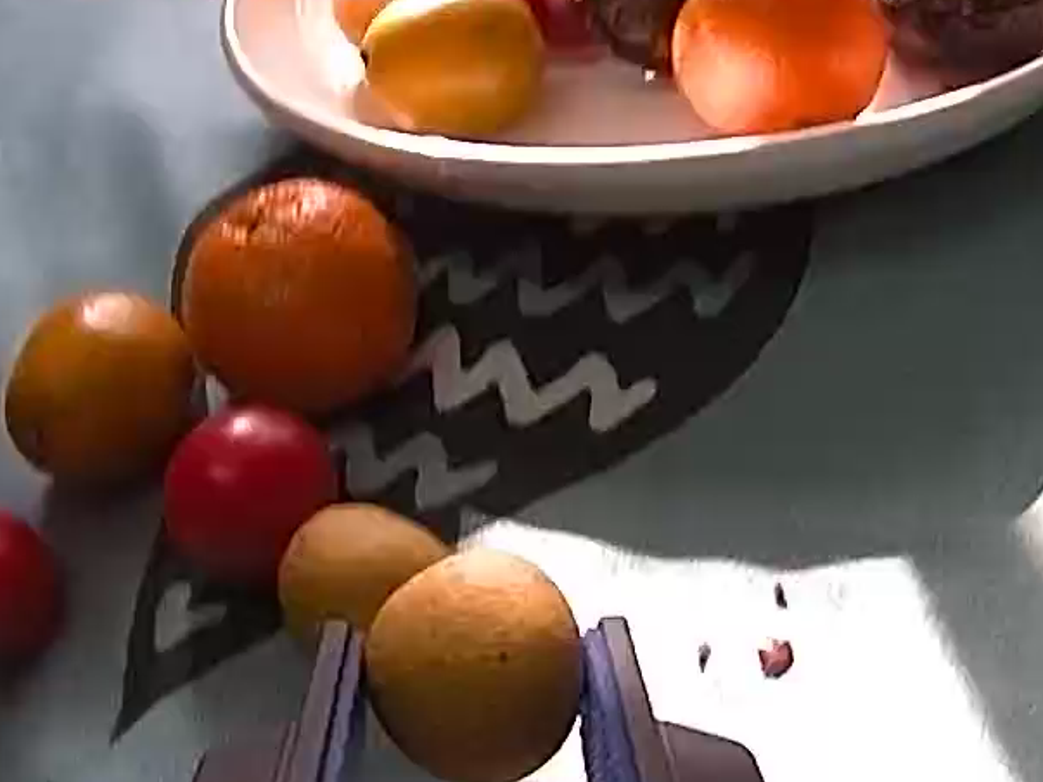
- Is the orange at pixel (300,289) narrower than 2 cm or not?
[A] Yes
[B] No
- [B]
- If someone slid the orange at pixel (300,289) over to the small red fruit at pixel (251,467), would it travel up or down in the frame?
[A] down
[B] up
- [A]
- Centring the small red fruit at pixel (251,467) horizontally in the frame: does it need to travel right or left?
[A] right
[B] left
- [A]
